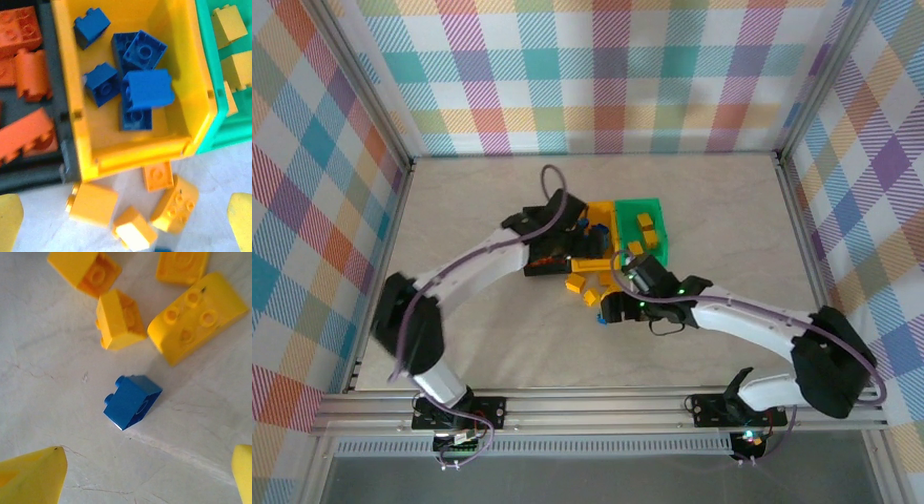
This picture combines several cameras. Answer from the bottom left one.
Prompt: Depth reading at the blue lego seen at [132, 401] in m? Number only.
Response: 0.132

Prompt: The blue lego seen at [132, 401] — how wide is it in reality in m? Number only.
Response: 0.042

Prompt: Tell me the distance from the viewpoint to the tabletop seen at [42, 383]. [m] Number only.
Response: 0.206

